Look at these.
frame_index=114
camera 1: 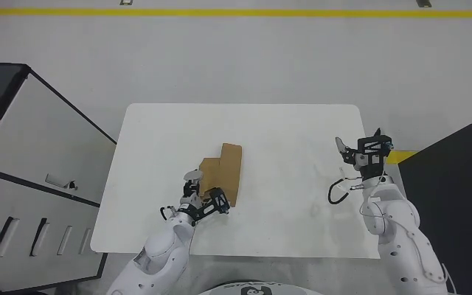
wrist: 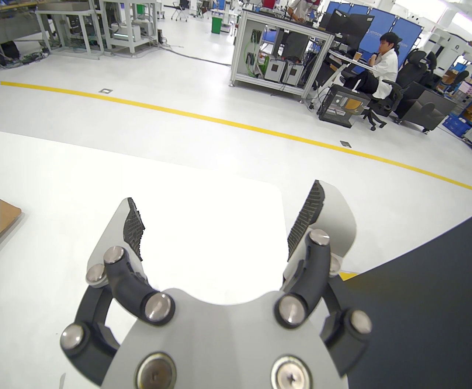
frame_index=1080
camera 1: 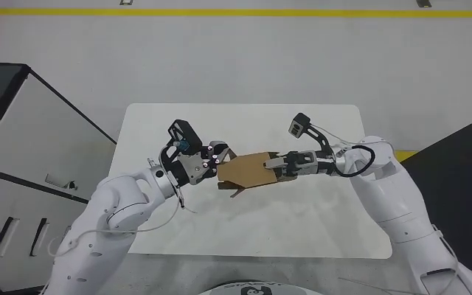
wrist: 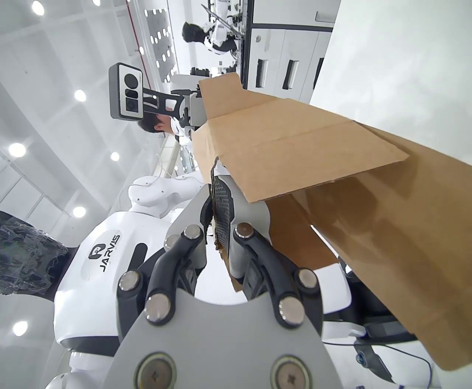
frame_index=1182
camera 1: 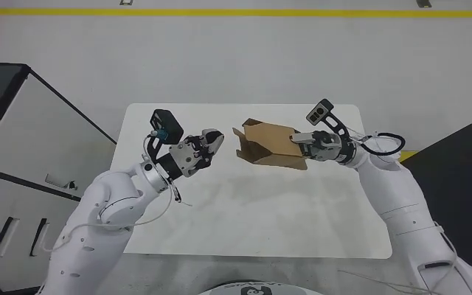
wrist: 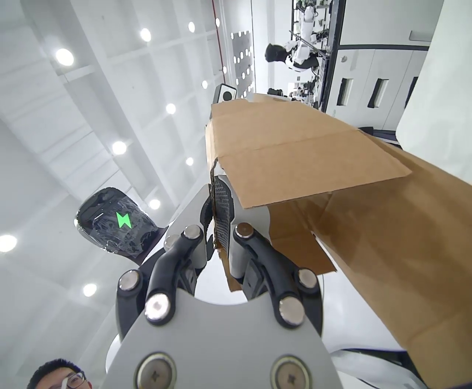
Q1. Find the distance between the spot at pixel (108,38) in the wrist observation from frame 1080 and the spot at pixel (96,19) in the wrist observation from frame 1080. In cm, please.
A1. 47 centimetres

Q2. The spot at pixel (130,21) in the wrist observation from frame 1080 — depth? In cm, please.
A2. 470 centimetres

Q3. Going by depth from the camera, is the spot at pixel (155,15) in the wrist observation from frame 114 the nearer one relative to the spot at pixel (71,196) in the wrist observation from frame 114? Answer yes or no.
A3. no

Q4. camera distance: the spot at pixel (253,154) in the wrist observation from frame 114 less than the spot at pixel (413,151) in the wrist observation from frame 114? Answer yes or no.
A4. yes

